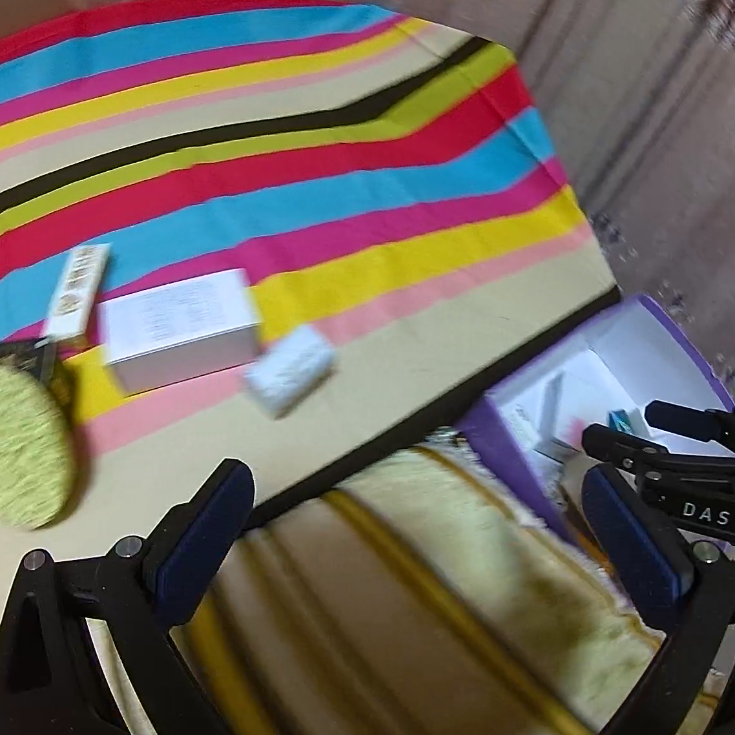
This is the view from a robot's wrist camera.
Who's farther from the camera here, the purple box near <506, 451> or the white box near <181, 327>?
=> The purple box
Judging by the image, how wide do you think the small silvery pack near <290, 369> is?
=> 30mm
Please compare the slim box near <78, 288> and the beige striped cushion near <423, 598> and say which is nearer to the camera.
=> The beige striped cushion
